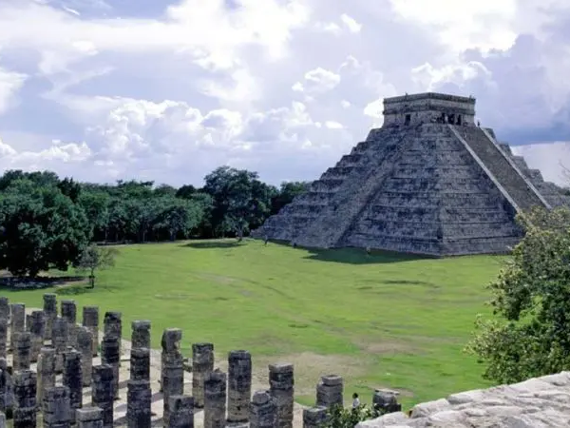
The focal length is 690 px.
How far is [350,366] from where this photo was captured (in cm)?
1783

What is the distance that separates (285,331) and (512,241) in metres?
27.5

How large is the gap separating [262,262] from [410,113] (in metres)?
22.3

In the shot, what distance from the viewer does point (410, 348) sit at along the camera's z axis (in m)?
19.8

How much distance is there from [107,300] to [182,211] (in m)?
29.8

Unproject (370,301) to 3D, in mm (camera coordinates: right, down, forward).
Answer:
(3469, 3507, 27802)

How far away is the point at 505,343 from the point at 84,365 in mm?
10516

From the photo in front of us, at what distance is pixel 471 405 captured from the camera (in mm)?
5064

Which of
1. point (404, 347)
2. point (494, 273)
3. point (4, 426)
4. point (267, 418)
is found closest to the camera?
point (4, 426)

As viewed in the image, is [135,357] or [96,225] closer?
[135,357]

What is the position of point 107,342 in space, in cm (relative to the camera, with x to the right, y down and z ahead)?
(-428, 311, 1663)

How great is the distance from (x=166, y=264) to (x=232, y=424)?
25972mm

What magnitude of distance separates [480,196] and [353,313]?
26.1 m

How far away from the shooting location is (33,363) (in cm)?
1910

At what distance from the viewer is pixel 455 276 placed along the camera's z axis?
111ft

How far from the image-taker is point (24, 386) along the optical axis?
42.8ft

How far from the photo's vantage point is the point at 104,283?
3205 cm

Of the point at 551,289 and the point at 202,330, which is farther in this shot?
the point at 202,330

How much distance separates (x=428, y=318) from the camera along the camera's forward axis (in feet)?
79.3

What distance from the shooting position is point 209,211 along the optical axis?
61.5 metres

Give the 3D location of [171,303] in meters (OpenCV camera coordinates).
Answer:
(-4.43, 3.50, 26.88)

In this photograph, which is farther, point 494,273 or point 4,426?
point 494,273

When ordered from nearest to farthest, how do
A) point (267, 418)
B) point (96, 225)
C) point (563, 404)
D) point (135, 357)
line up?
1. point (563, 404)
2. point (267, 418)
3. point (135, 357)
4. point (96, 225)
